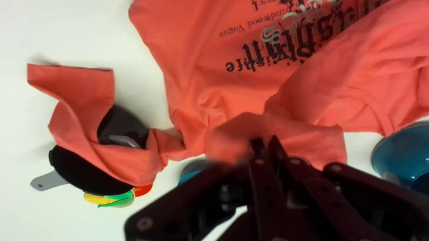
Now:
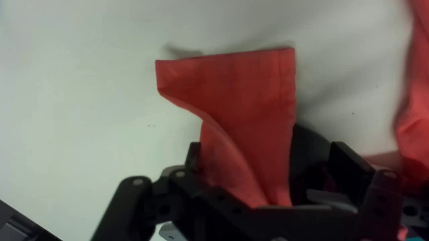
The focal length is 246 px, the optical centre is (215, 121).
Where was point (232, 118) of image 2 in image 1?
[75, 103]
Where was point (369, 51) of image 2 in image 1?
[149, 74]
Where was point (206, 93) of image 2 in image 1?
[60, 88]
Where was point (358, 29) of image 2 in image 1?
[141, 63]
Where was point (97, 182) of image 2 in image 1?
out of view
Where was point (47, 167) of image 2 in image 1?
out of view
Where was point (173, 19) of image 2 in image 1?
[40, 42]
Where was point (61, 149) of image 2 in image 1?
out of view
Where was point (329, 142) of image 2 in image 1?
[143, 121]
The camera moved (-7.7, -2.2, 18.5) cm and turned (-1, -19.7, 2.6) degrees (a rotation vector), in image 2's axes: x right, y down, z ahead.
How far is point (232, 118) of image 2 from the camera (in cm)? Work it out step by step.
In image 1: (75, 103)
Lens distortion: small
Without the rotation = (75, 103) rotated by (1, 19.7, -2.6) degrees = (171, 105)
Shift in x = 171 − 232 = -61 px
Pixels from centre = 171 − 215 = -44 px
Depth = (focal length × move right − pixels from centre × move ahead) / shift = (246 × (-7.7) − (-44) × 18.5) / (-61) = (-1894.2 − (-814)) / (-61) = -1080.2 / (-61) = 17.7 cm
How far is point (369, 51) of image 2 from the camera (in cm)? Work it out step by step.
In image 1: (149, 74)
Lens distortion: small
Without the rotation = (149, 74) rotated by (1, 19.7, -2.6) degrees = (233, 72)
Shift in x = 233 − 369 = -136 px
Pixels from centre = 233 − 215 = 18 px
Depth = (focal length × move right − pixels from centre × move ahead) / shift = (246 × (-7.7) − 18 × 18.5) / (-136) = (-1894.2 − 333) / (-136) = -2227.2 / (-136) = 16.4 cm
